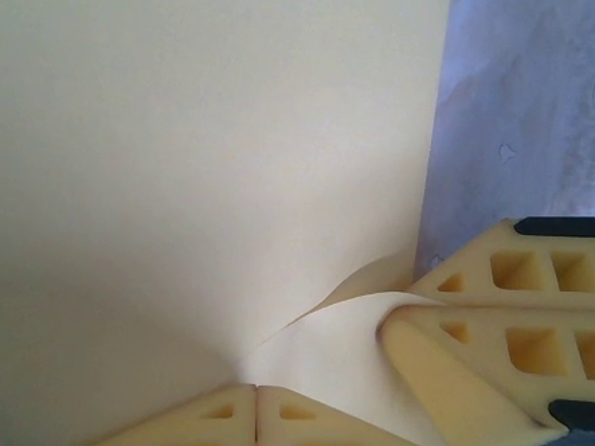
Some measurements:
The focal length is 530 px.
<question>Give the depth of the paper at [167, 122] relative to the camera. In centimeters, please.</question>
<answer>7.0 centimeters</answer>
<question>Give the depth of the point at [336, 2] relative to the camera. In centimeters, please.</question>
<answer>9.3 centimeters</answer>
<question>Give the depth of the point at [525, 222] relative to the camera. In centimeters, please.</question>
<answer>13.3 centimeters</answer>
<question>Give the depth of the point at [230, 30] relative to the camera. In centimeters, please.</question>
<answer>7.5 centimeters</answer>
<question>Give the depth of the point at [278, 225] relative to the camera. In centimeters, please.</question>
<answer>9.2 centimeters</answer>
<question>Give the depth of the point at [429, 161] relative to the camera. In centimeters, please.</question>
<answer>13.6 centimeters</answer>
